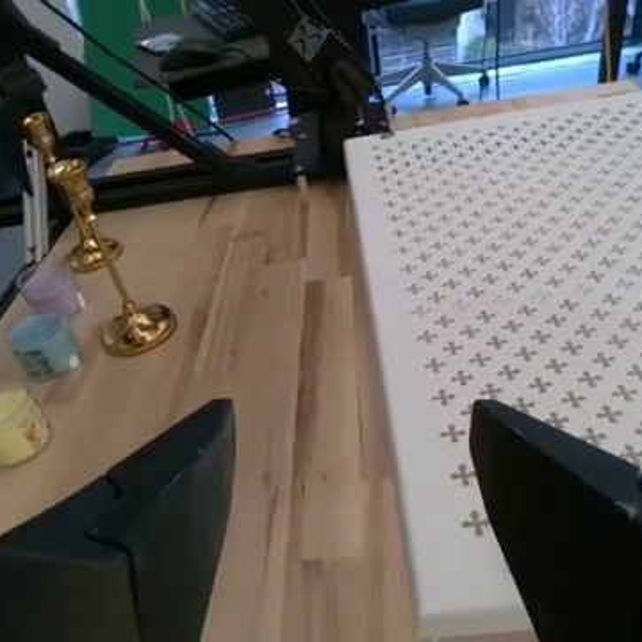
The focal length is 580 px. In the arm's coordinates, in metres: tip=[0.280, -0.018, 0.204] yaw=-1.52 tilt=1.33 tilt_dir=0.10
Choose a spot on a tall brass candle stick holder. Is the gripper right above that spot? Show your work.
Tall brass candle stick holder: pixel (138, 330)
Going straight down, the gripper lands at: (394, 597)
Offset right in the image ≈ -0.199 m
Offset up in the image ≈ 0.334 m
Image right, in the arm's axes = (cos(yaw), sin(yaw)) = (cos(-1.52), sin(-1.52)) = (0.051, -0.999)
Image up, in the arm's axes = (-sin(yaw), cos(yaw)) = (0.999, 0.051)
Move = offset right × image right + offset up × image up = -0.199 × (0.051, -0.999) + 0.334 × (0.999, 0.051) = (0.324, 0.216) m
Goal = tip + move = (0.280, -0.018) + (0.324, 0.216) = (0.604, 0.198) m
Length of the move = √(0.324² + 0.216²) = 0.389 m
Lined up (within 0.02 m)? 0.389 ≥ 0.02, so no
